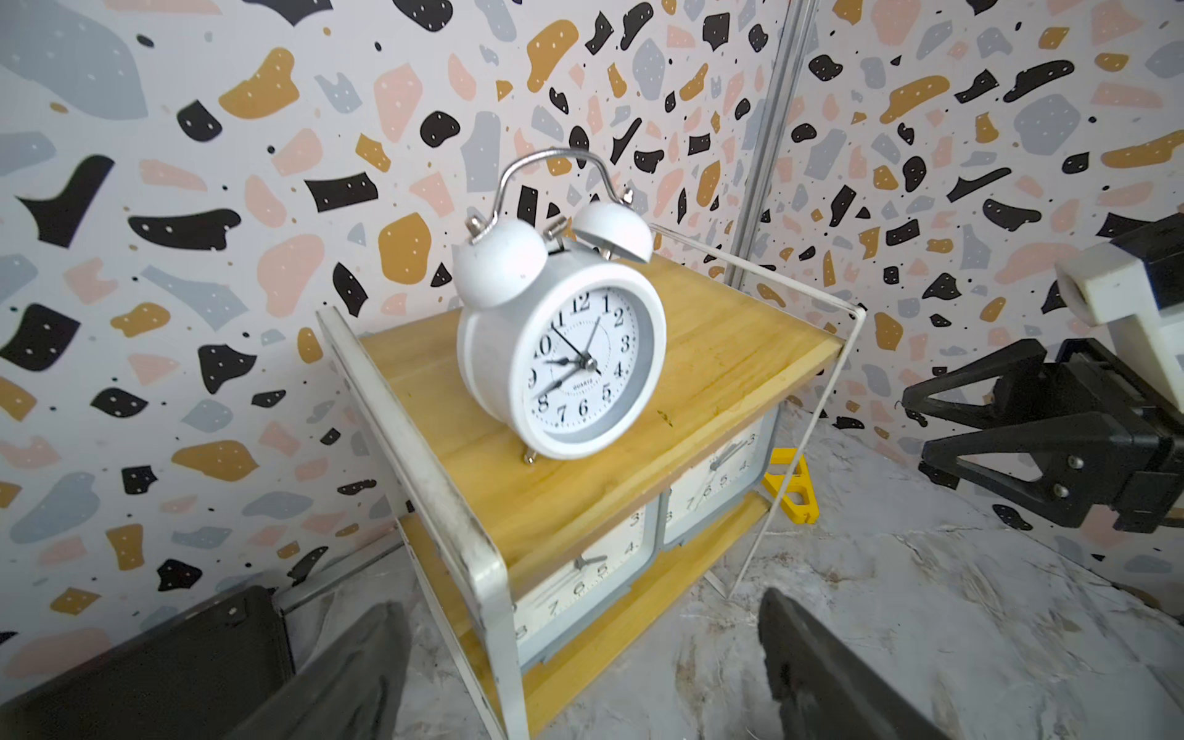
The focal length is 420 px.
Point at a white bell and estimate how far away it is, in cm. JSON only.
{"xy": [495, 266], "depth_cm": 13.7}
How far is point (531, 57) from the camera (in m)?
0.402
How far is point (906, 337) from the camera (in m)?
0.653
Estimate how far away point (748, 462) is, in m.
0.375
